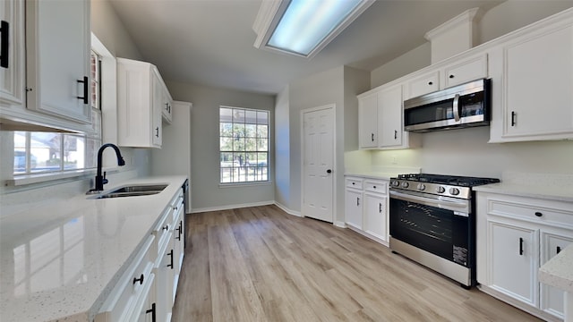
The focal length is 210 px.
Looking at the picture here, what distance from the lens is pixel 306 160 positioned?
411 cm

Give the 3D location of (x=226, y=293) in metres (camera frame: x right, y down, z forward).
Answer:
(-0.53, 1.19, 1.88)

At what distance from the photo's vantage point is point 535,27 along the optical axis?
168 cm

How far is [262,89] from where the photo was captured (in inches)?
187

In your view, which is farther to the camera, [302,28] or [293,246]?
[293,246]

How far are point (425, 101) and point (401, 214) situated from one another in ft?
4.47

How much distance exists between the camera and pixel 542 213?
4.99ft

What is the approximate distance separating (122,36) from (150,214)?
8.04ft

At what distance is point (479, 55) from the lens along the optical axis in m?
2.03

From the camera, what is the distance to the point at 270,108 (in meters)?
5.18

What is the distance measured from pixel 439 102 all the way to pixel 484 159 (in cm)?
78

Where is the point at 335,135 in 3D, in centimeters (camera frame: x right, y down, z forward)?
(84, -44, 364)

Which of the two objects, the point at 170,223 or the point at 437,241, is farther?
the point at 437,241

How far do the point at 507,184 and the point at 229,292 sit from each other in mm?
2753

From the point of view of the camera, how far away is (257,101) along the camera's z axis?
5.04 metres

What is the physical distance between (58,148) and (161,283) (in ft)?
3.70

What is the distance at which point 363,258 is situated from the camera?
2498 mm

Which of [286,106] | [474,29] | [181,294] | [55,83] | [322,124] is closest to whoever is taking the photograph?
[55,83]

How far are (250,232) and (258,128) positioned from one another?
8.65 ft

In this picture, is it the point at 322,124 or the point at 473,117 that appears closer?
the point at 473,117

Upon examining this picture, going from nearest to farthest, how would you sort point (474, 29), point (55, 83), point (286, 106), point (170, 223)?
1. point (55, 83)
2. point (170, 223)
3. point (474, 29)
4. point (286, 106)

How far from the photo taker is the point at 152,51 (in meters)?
3.06

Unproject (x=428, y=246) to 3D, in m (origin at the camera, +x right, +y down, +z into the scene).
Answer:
(1.48, 0.89, 2.20)
